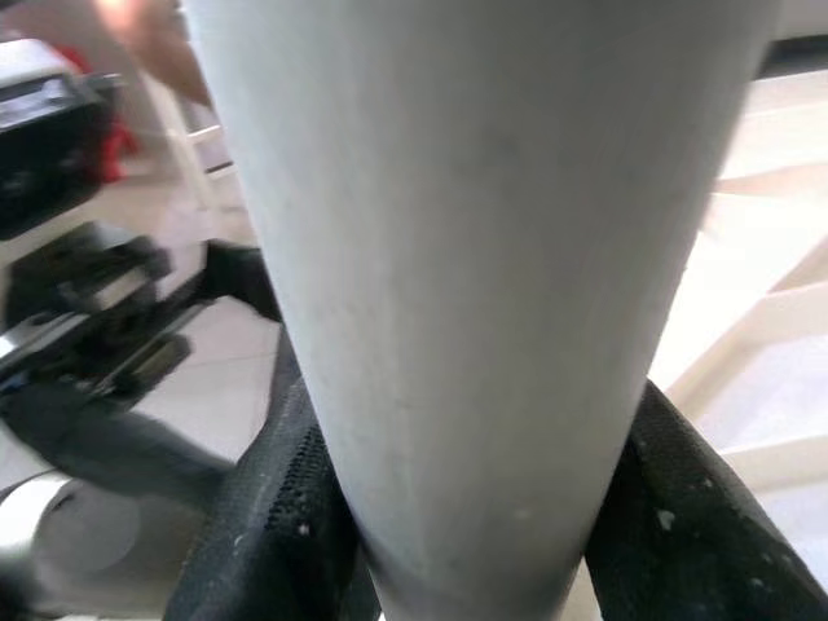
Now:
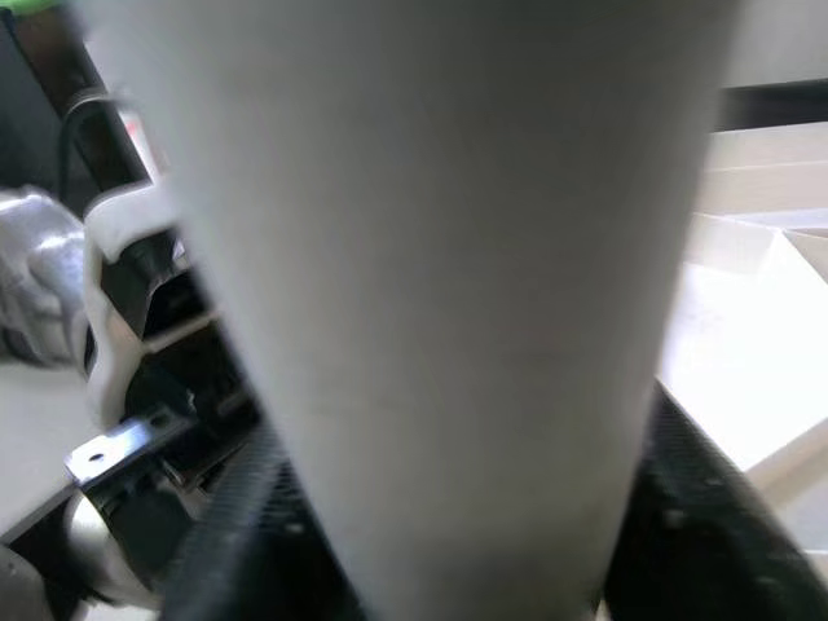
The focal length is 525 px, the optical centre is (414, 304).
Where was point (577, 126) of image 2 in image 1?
out of view
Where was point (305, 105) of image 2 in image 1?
out of view
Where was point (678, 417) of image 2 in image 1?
on the gripper
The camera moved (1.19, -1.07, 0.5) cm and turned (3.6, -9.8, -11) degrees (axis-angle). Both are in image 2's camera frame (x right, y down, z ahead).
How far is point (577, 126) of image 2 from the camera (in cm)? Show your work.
In image 1: out of view, so can't triangulate
Depth ≈ 4.2 cm
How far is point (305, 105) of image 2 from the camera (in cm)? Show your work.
In image 1: out of view, so can't triangulate
Depth ≈ 4.3 cm
